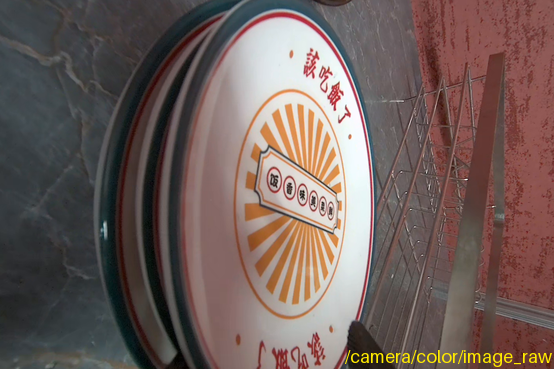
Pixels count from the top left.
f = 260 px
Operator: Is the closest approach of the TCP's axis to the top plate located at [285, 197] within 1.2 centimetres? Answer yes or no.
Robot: no
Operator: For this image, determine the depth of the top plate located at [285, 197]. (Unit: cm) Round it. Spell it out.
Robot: fourteen centimetres
